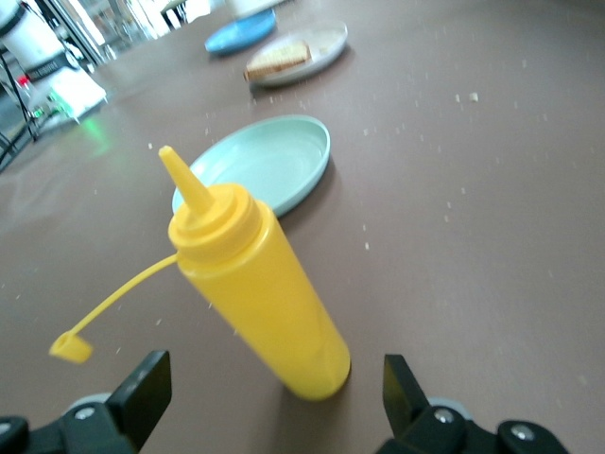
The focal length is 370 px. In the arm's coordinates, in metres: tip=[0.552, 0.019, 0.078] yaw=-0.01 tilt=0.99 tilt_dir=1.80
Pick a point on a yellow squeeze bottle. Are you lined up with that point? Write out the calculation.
Yellow squeeze bottle: at (236, 255)
Going straight down, the gripper lands at: (338, 426)
Gap right in the image ~ 0.004 m
Gap up in the image ~ 0.018 m
Image right, in the arm's axes = (cos(yaw), sin(yaw)) = (cos(-0.01), sin(-0.01)) = (1.000, -0.010)
Image up, in the arm's axes = (-sin(yaw), cos(yaw)) = (0.010, 1.000)
Move = gap right * image right + gap up * image up = 0.004 * (1.000, -0.010) + 0.018 * (0.010, 1.000) = (0.004, 0.018) m
Goal = tip + move = (0.552, 0.019) + (0.004, 0.018) = (0.556, 0.037) m
Length of the move = sqrt(0.004**2 + 0.018**2) = 0.018 m
Lined up (within 0.02 m)? 0.018 < 0.02, so yes
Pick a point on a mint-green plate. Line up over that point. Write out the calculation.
Mint-green plate: at (276, 156)
Going straight down, the gripper lands at: (338, 426)
Gap right in the image ~ -0.048 m
Gap up in the image ~ 0.318 m
Image right, in the arm's axes = (cos(yaw), sin(yaw)) = (cos(-0.01), sin(-0.01)) = (1.000, -0.010)
Image up, in the arm's axes = (-sin(yaw), cos(yaw)) = (0.010, 1.000)
Move = gap right * image right + gap up * image up = -0.048 * (1.000, -0.010) + 0.318 * (0.010, 1.000) = (-0.045, 0.318) m
Goal = tip + move = (0.552, 0.019) + (-0.045, 0.318) = (0.507, 0.337) m
Length of the move = sqrt((-0.045)**2 + 0.318**2) = 0.321 m
Already lined up (within 0.02 m)? 0.321 >= 0.02, so no
